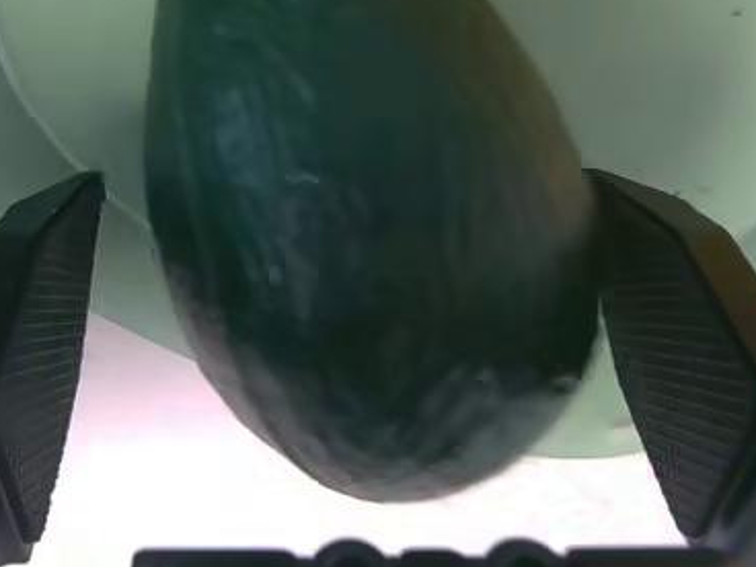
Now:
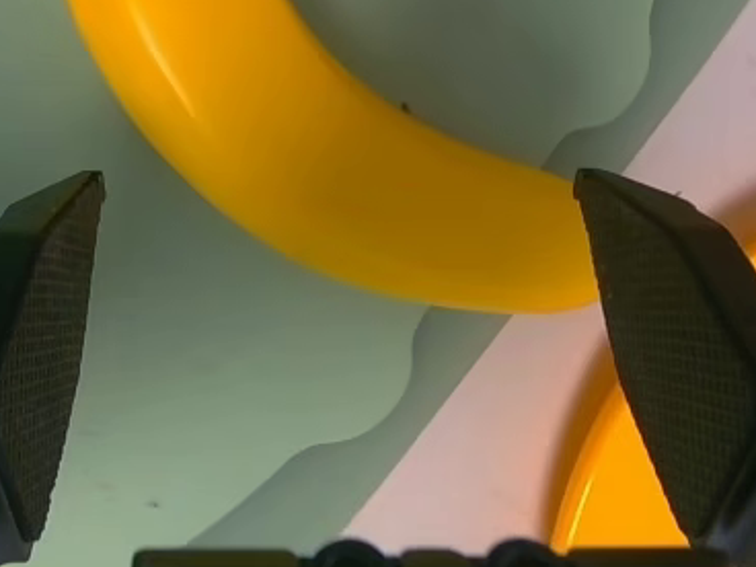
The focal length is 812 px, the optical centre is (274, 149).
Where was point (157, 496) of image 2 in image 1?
[704, 197]
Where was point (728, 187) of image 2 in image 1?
out of view
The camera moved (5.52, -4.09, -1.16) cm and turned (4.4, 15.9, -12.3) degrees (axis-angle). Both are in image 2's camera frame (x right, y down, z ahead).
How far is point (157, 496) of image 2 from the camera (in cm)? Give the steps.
Same point in image 1: (704, 197)
Lens distortion: small
With the camera's turn undone = (704, 197) rotated by (-4.4, -15.9, 12.3) degrees = (427, 313)
Parallax in x = 427 - 157 = 270 px
Pixels from centre = 427 - 274 = 153 px
Depth = (focal length * move right - pixels from centre * move ahead) / parallax = (812 * 5.52 - 153 * (-1.16)) / 270 = (4482.24 - (-177.48)) / 270 = 4659.72 / 270 = 17.3 cm
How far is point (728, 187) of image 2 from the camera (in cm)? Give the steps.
Same point in image 1: out of view, so can't triangulate
Depth by eye ~ 20.1 cm
